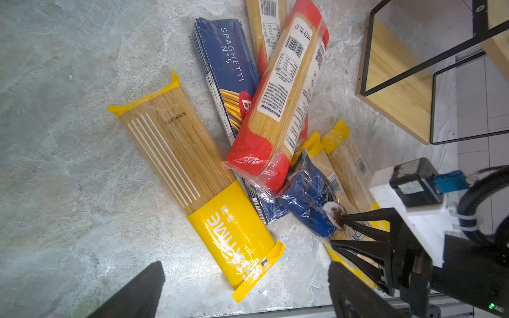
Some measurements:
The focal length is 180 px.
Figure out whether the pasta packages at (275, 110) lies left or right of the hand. Right
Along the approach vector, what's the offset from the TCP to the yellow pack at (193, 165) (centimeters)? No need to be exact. Around 13 cm
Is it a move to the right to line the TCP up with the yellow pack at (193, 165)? No
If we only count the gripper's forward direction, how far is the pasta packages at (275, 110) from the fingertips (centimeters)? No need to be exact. Around 17 cm
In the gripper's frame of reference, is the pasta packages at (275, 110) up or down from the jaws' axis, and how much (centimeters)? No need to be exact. Up by 4 cm
